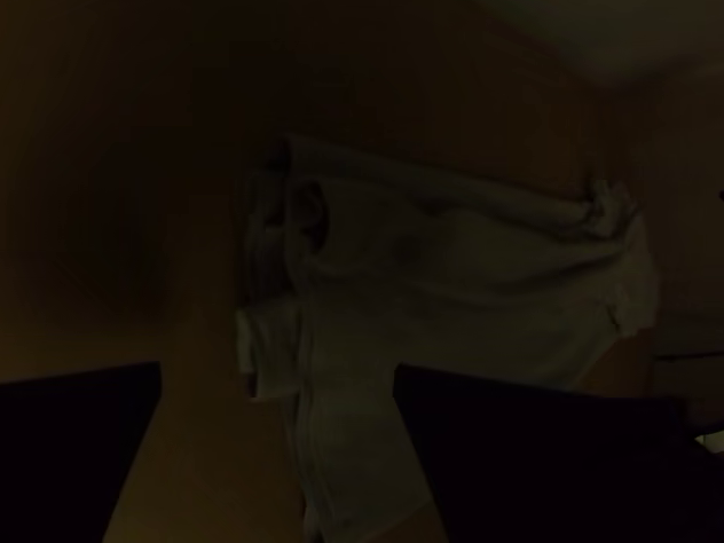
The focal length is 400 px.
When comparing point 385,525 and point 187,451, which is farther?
point 385,525

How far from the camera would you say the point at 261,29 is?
0.177 m

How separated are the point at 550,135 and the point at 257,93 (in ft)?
1.123

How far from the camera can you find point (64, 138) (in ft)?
0.372

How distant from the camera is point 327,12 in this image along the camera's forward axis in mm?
207

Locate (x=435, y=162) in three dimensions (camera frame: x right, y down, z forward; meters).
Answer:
(0.048, -0.068, 0.241)

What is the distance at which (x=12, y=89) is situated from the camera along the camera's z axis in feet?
0.323

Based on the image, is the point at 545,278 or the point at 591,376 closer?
the point at 545,278

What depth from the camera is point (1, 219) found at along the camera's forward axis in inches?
3.80

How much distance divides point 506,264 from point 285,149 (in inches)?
6.20

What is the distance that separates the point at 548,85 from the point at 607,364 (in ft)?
1.151

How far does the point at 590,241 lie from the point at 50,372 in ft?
1.453

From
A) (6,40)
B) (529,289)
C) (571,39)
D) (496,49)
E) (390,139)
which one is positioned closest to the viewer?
(6,40)

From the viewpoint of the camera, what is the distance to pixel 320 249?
15.9 cm

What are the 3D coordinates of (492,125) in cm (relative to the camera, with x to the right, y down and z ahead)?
(11.1, -11.7, 29.8)

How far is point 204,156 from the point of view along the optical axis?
15.0cm

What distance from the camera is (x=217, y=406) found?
0.141 m

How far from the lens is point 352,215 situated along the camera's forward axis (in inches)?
6.40

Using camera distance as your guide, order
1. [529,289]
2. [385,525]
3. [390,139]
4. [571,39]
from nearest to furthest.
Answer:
[385,525]
[390,139]
[529,289]
[571,39]

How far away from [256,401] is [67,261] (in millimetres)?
92

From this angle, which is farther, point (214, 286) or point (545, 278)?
point (545, 278)

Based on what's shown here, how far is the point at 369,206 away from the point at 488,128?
7.15 inches

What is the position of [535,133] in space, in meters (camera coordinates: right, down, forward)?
(0.180, -0.135, 0.355)
